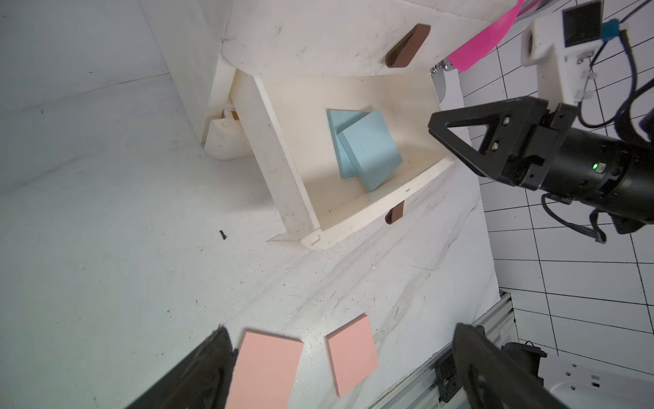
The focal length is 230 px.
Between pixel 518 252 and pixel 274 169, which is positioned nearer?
pixel 274 169

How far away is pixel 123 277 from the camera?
214mm

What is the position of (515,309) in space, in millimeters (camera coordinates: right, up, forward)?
(516, -284, 666)

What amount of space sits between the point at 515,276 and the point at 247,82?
81.0cm

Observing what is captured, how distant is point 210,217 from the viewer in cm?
26.2

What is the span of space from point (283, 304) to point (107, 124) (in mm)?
258

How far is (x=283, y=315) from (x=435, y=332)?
34.3 cm

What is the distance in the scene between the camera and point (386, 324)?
0.398 m

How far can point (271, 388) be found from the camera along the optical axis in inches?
10.79

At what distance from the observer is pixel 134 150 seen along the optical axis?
23.1 centimetres

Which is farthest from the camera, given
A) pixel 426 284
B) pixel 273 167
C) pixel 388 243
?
pixel 426 284

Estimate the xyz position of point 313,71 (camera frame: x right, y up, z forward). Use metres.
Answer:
(-0.018, 0.096, 0.175)

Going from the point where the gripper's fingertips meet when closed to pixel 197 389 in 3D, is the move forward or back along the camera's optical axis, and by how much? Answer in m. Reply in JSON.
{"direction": "back", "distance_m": 0.024}

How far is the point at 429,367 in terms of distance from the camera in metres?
0.444

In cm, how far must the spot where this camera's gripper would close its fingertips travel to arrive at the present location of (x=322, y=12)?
15.1

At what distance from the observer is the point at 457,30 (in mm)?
224

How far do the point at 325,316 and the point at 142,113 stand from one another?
318mm

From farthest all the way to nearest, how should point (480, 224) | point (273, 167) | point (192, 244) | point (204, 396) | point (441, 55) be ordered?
1. point (480, 224)
2. point (441, 55)
3. point (192, 244)
4. point (273, 167)
5. point (204, 396)

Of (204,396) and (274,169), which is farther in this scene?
(274,169)

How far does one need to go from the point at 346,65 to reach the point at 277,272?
0.772ft

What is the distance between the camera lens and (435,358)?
0.460 m

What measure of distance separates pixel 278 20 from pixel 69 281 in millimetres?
259

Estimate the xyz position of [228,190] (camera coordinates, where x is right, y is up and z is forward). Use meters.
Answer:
(-0.132, 0.016, 0.277)

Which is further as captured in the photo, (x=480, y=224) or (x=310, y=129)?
(x=480, y=224)

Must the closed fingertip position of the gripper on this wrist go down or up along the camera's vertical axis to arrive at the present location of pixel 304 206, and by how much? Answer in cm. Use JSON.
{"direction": "up", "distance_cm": 5.0}

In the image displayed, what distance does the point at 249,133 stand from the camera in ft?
0.594

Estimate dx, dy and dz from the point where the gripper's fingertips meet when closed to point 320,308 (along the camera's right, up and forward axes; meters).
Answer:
(-0.025, -0.088, 0.233)
